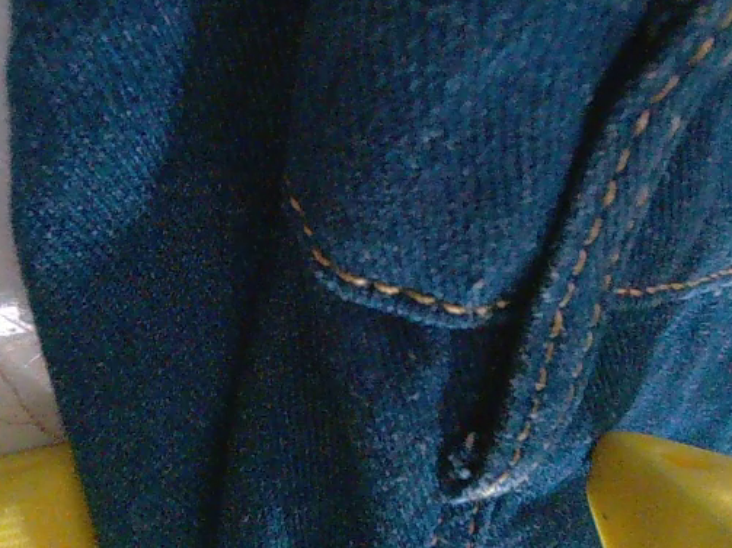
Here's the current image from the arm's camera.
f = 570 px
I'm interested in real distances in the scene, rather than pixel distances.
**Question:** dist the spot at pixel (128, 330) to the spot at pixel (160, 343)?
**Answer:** 0.004 m

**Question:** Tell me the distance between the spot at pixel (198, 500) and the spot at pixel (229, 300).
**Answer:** 0.030 m

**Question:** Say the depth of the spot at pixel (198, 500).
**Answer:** 0.079 m

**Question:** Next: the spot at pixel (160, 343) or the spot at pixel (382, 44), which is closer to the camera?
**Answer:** the spot at pixel (382, 44)

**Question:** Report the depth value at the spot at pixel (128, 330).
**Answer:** 0.069 m

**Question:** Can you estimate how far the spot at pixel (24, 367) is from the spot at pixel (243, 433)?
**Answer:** 0.031 m

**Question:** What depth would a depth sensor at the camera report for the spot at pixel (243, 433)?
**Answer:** 0.073 m

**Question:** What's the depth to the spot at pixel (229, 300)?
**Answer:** 0.069 m

